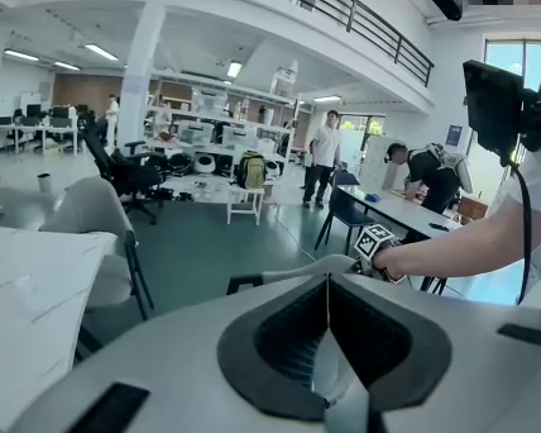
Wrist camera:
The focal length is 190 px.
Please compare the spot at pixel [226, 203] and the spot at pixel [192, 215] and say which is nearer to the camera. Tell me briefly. The spot at pixel [192, 215], I think.
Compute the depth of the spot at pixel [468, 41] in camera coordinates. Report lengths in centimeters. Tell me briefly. Roughly 160 centimetres from the viewpoint.
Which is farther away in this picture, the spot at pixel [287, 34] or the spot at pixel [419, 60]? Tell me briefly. Farther: the spot at pixel [419, 60]
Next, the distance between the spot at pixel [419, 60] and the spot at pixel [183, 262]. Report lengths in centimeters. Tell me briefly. Looks like 549 centimetres.
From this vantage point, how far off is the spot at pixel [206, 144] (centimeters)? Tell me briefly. Maybe 240 centimetres.
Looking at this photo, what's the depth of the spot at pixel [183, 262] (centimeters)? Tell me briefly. 166 centimetres.
